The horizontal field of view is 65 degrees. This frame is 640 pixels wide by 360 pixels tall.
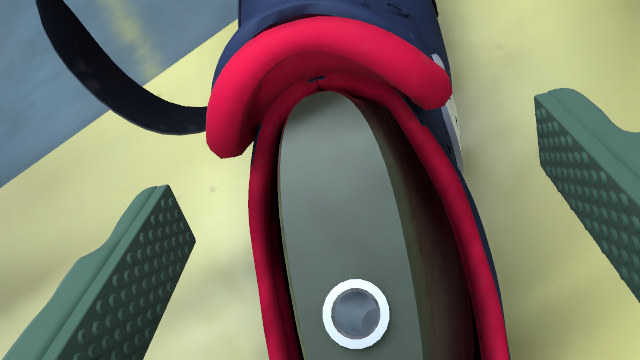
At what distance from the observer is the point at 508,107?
23.0 centimetres

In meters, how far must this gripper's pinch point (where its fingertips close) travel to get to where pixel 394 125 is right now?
0.028

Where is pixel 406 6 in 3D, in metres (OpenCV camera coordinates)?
(0.035, -0.070, 0.204)

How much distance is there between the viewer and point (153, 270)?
0.132m

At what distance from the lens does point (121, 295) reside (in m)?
0.116

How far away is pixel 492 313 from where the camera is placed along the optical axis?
141 mm

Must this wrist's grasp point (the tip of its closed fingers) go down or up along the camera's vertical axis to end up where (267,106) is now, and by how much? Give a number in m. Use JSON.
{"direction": "up", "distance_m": 0.019}

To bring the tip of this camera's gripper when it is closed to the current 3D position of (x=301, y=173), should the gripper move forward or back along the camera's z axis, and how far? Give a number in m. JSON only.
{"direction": "back", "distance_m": 0.019}

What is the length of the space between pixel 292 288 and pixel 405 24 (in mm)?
114

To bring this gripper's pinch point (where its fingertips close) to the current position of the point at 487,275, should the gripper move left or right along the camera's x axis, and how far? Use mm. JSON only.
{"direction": "right", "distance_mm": 39}

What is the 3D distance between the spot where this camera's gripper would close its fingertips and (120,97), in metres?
0.079

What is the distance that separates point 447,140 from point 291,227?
62 millimetres

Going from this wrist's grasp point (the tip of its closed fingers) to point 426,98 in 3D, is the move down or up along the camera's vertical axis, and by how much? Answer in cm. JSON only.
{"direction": "up", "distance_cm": 1.9}

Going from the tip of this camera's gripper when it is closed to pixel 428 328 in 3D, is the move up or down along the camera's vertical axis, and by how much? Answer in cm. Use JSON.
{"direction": "down", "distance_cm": 3.6}

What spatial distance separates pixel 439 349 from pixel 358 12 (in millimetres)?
87

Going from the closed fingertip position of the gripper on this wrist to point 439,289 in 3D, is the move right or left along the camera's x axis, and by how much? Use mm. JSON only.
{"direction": "right", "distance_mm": 26}

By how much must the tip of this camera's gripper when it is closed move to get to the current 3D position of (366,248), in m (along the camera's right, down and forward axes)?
(0.003, 0.018, -0.027)

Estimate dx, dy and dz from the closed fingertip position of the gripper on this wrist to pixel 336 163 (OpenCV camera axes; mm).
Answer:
(-4, -3, -21)

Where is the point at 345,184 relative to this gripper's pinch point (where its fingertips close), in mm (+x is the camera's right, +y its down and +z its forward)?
(-2, 2, -22)

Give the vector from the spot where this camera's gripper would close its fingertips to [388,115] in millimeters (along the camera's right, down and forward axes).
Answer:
(14, -20, 18)
